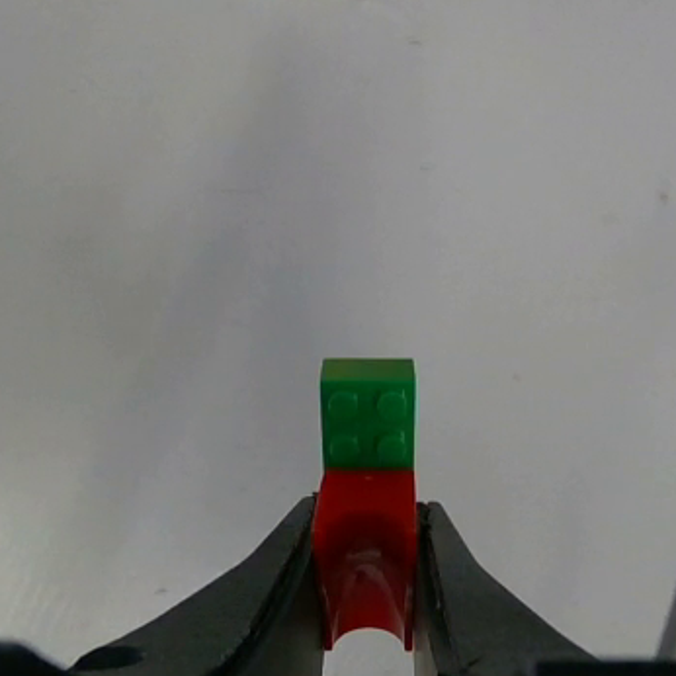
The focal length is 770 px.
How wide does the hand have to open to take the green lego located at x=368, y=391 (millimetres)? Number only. 15
